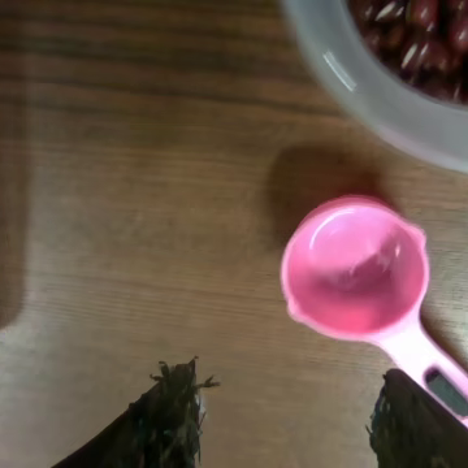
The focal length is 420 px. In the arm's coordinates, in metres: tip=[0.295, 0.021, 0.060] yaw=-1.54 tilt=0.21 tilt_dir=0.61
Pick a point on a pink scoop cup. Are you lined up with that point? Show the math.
Pink scoop cup: at (355, 261)
Going straight down, the gripper lands at: (311, 296)
Offset right in the picture ≈ 0.015 m
Offset up in the picture ≈ 0.009 m
Picture right, in the arm's axes = (cos(yaw), sin(yaw)) = (cos(-1.54), sin(-1.54)) = (0.031, -1.000)
Picture up, in the arm's axes = (-sin(yaw), cos(yaw)) = (1.000, 0.031)
Move = offset right · picture right + offset up · picture up = 0.015 · (0.031, -1.000) + 0.009 · (1.000, 0.031) = (0.009, -0.015) m
New position = tip + move = (0.295, 0.021) + (0.009, -0.015) = (0.304, 0.006) m
Length of the move = √(0.009² + (-0.015)²) = 0.017 m
Lined up (within 0.02 m)? 0.017 < 0.02, so yes
